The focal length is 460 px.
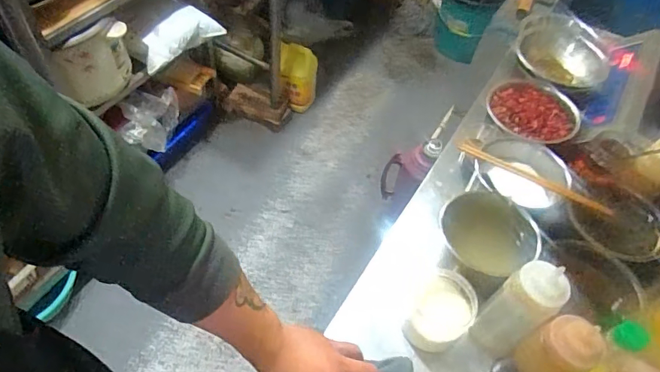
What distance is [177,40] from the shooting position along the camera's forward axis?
139.9 centimetres

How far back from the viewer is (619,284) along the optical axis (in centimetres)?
64.5

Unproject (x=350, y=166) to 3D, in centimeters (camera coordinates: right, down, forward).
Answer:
(7.3, -7.7, 179.1)

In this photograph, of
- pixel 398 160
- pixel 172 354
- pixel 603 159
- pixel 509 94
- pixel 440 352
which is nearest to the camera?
pixel 440 352

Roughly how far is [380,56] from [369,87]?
199 mm

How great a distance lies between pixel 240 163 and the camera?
1.78 m

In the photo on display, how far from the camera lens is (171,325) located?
1.36m

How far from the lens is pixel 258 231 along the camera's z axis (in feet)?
5.25

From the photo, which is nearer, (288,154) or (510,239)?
(510,239)

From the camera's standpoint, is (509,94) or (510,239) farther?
(509,94)

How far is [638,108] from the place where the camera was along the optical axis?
31.34 inches

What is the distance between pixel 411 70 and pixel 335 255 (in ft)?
3.38

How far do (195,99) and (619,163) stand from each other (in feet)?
4.23

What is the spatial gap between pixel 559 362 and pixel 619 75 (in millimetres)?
592

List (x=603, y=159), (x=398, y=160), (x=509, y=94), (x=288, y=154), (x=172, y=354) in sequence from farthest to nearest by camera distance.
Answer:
(x=288, y=154)
(x=398, y=160)
(x=172, y=354)
(x=509, y=94)
(x=603, y=159)

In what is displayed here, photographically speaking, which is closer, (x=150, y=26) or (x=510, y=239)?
(x=510, y=239)

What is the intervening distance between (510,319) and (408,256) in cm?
24.4

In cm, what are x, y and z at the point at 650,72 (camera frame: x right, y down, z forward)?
(55.7, -20.0, 85.3)

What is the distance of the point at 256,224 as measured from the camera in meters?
1.62

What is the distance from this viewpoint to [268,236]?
1596 mm

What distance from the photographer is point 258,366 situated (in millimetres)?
484

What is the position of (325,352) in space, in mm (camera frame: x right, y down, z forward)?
(-7, 183, 515)

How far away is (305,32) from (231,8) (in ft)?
1.26
